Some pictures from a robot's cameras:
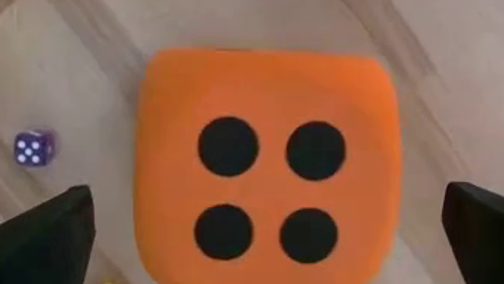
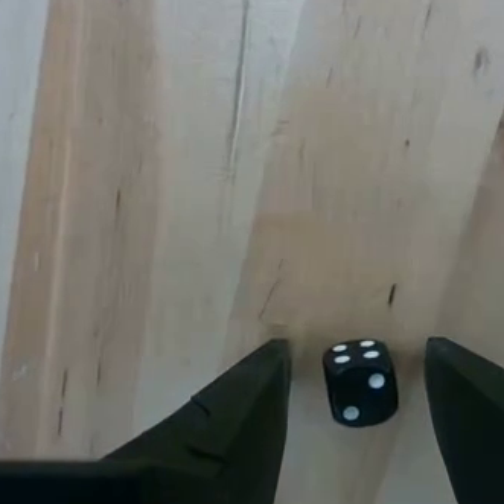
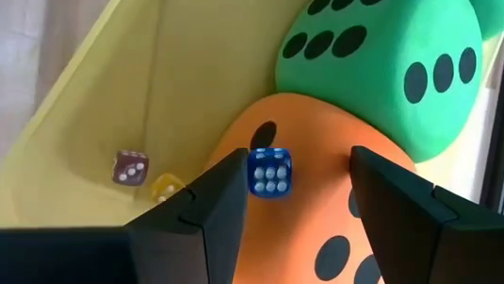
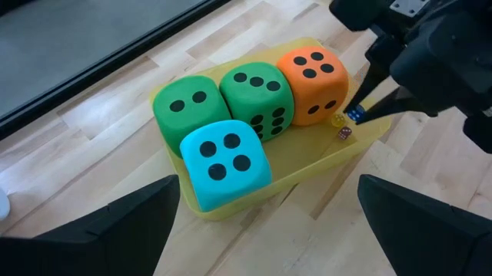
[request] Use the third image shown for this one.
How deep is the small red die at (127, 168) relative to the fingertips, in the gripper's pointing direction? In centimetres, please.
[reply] about 3 centimetres
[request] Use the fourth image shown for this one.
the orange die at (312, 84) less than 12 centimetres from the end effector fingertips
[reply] no
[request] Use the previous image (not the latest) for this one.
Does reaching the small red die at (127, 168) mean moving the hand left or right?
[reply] left
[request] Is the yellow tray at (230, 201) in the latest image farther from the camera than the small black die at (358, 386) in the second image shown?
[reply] yes
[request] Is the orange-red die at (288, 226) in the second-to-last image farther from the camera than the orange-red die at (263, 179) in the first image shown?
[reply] no
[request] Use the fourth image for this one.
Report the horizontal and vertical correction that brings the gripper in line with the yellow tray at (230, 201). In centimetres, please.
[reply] 3 centimetres to the left, 8 centimetres down
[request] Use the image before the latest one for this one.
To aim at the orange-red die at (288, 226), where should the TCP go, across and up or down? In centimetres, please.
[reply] 1 centimetre to the left, 2 centimetres down
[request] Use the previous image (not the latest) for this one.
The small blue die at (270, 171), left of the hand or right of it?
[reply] left
